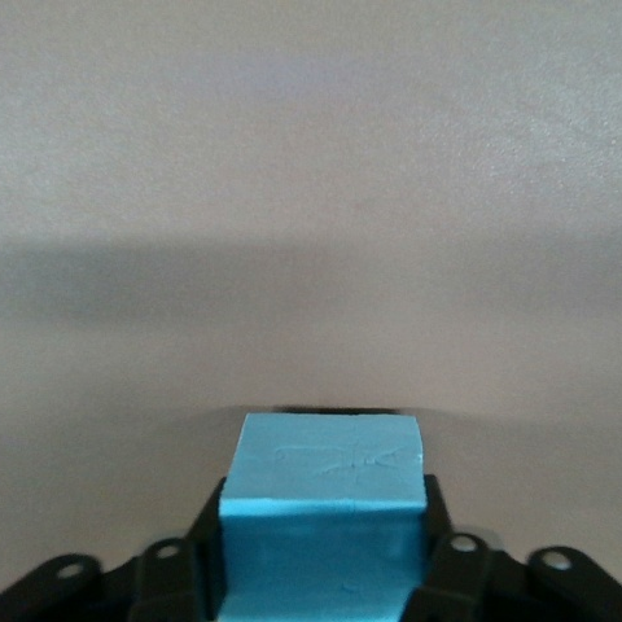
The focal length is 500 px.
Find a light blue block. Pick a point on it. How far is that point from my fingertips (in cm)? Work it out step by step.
Where the fingertips would meet: pixel (328, 495), depth ≈ 16.4 cm
Light blue block: pixel (323, 498), depth ≈ 12.8 cm
Ahead = object depth - fingertip depth = 12.8 - 16.4 = -3.6 cm
Right of the fingertips ≈ 0.1 cm
Down from the fingertips ≈ -1.2 cm
Total distance = √(ahead² + right² + down²) = √((-3.6)² + 0.1² + (-1.2)²) = 3.8 cm
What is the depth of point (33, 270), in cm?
18.2
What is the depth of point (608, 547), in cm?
20.9
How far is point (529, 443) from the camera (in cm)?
19.9
